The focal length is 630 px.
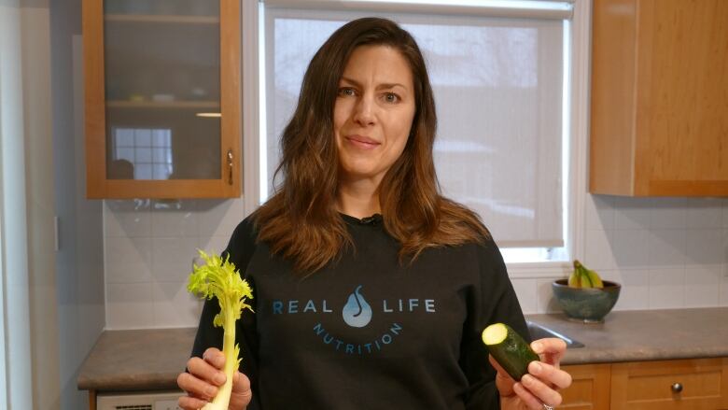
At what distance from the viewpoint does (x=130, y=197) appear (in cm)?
209

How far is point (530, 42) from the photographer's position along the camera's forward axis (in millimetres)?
2615

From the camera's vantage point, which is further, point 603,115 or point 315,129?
point 603,115

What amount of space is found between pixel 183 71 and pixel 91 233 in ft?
2.19

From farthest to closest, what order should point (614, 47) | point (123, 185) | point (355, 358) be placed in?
point (614, 47), point (123, 185), point (355, 358)

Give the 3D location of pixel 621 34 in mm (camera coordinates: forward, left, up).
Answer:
(2426, -993, 660)

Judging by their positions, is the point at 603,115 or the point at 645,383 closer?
the point at 645,383

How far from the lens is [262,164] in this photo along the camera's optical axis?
249 cm

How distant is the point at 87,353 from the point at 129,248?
437 mm

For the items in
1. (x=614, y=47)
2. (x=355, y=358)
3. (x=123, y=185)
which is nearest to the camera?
(x=355, y=358)

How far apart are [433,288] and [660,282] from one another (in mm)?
1879

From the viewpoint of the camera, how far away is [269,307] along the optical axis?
49.0 inches

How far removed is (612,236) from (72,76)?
222 cm

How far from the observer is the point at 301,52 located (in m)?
2.46

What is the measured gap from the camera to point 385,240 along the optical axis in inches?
52.6

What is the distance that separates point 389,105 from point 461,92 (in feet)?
4.31

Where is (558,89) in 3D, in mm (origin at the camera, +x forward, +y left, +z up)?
(2646, -820, 488)

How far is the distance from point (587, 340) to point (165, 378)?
55.0 inches

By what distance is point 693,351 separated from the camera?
2088 mm

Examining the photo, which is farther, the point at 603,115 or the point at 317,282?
the point at 603,115

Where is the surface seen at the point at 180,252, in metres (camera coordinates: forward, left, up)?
(2.42, 0.71, -0.18)

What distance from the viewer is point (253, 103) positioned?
242 cm

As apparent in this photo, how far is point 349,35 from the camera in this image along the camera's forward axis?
4.35ft
